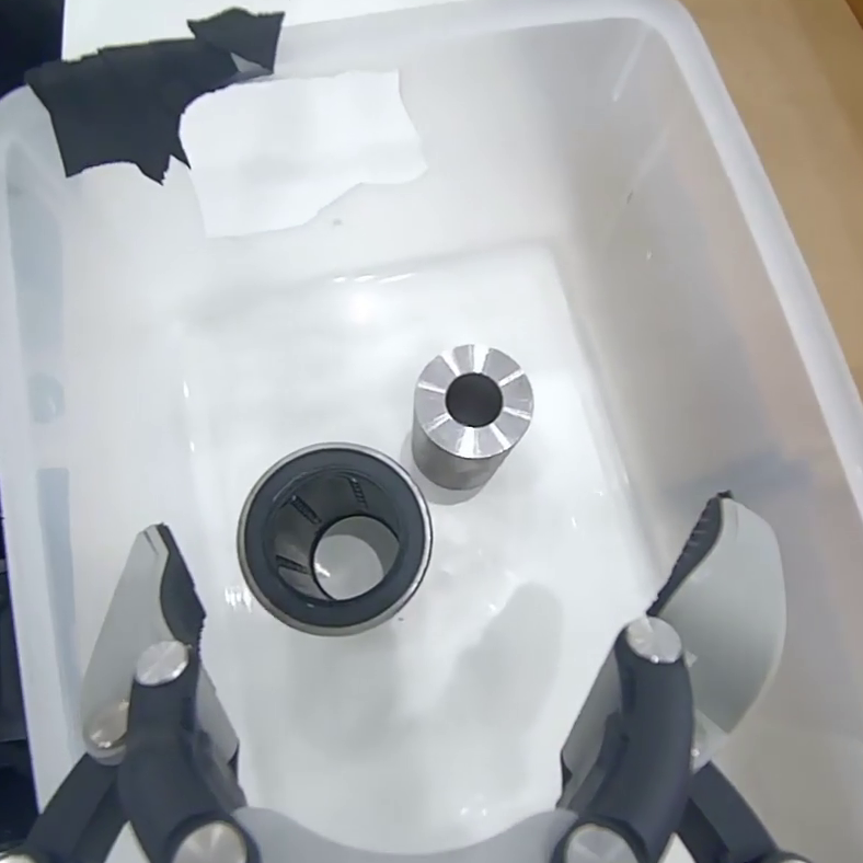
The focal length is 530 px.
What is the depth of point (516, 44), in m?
0.14
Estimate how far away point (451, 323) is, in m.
0.22
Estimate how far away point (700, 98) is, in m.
0.13
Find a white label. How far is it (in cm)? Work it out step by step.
Pixel: (303, 144)
Endpoints: (191, 177), (407, 116)
Apparent size = √((407 - 191)² + (177 - 116)²) = 224 px
Real size ≈ 6.9 cm
Depth = focal length × real size / apparent size = 530 × 6.9 / 224 = 16.3 cm
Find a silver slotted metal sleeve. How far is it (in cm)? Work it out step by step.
Pixel: (474, 412)
Endpoints: (412, 414), (532, 420)
Apparent size = √((532 - 412)² + (420 - 414)²) = 120 px
Real size ≈ 3.7 cm
Depth = focal length × real size / apparent size = 530 × 3.7 / 120 = 16.3 cm
